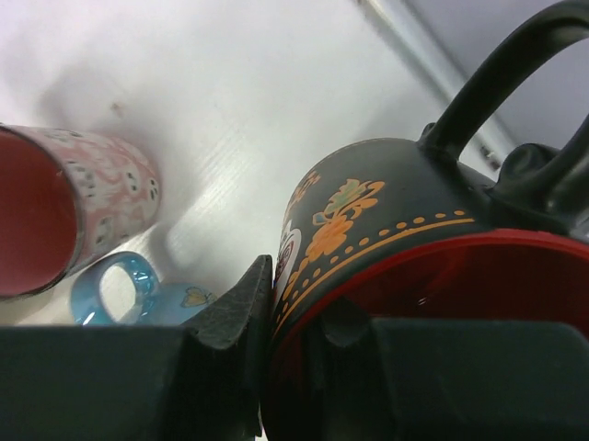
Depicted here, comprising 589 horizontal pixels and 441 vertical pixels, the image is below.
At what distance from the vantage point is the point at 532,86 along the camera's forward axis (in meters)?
0.261

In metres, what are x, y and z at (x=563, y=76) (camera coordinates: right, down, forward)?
(0.182, -0.096, 0.241)

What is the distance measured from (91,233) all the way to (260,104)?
154 mm

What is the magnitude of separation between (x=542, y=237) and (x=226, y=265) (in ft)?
0.822

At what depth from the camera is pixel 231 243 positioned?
0.295 m

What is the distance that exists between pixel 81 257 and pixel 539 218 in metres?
0.194

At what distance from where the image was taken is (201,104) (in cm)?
27.4

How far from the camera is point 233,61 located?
0.881 ft

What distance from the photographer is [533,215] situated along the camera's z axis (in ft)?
0.263

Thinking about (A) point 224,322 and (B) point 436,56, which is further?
(B) point 436,56

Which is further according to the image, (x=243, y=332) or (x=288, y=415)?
(x=288, y=415)

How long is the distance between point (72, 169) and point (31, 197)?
0.026m

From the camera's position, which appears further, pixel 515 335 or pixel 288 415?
pixel 288 415

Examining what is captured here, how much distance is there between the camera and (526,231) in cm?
7.5

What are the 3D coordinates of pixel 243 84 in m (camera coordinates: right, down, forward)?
(-0.037, -0.101, 0.272)

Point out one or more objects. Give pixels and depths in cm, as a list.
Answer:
- black mug [368,202]: 10.4 cm

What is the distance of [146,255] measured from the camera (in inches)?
11.65

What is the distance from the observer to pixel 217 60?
0.879 feet
